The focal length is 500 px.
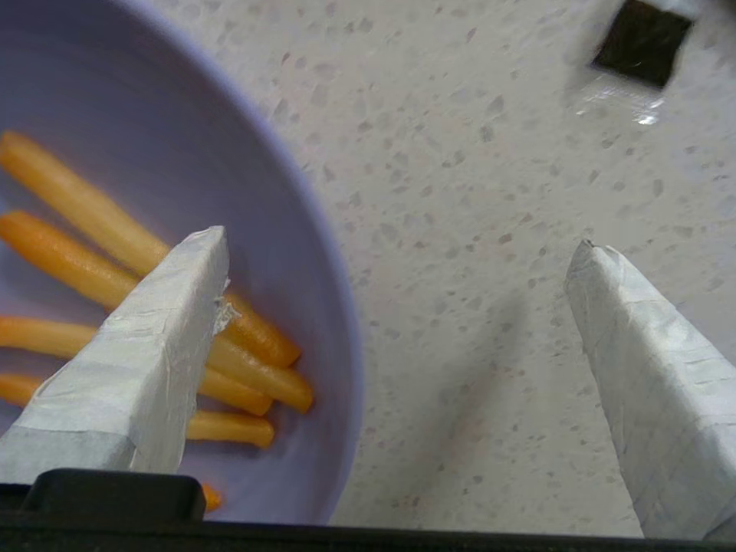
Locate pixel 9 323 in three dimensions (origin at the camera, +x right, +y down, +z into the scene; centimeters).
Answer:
(-10.1, 1.3, 13.4)

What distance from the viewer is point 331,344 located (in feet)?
0.448

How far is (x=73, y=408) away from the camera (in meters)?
0.072

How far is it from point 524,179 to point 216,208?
83 mm

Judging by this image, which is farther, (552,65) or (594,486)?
(594,486)

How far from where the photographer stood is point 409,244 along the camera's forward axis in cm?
13.8

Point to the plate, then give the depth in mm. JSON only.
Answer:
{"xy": [90, 92], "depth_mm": 124}

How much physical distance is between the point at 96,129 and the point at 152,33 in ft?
0.098

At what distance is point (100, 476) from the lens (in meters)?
0.060

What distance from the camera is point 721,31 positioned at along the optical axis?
0.398ft

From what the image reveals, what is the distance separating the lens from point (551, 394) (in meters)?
0.152

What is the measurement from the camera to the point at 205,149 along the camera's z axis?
0.423 feet

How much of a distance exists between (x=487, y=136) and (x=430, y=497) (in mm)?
116

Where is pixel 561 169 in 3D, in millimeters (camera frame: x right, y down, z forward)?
(51, -28, 132)

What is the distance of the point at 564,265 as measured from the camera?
0.139 meters

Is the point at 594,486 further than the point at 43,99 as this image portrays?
Yes

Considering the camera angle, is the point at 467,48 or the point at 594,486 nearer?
the point at 467,48

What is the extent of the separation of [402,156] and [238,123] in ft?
0.142
